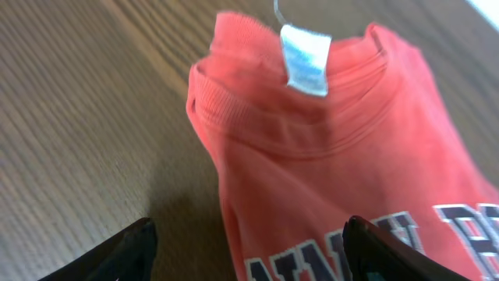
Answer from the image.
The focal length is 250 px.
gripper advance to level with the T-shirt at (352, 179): 38 millimetres
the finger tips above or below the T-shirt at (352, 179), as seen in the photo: below
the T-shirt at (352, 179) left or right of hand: right
